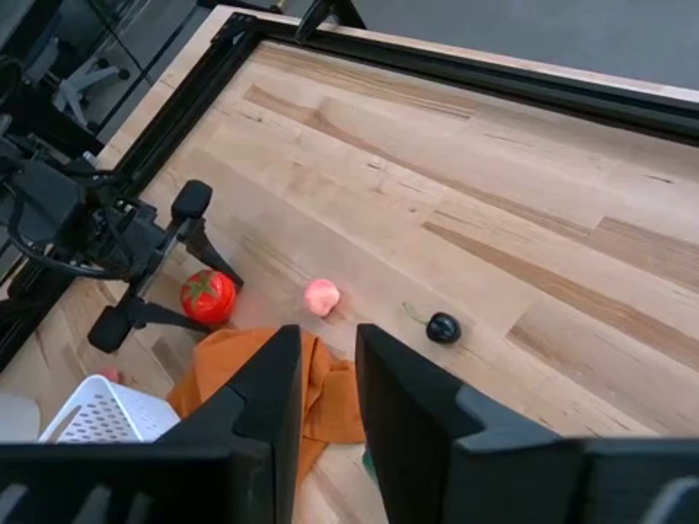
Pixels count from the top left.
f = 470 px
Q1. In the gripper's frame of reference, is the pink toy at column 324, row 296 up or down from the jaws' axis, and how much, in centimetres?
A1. 11.9 cm down

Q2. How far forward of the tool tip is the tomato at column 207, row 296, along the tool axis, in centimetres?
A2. ~32.9 cm

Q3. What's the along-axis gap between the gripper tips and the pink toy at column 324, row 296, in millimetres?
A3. ~284 mm

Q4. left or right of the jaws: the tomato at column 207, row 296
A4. left

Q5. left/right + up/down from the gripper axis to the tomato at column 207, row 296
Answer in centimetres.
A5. 9.2 cm left, then 14.0 cm down

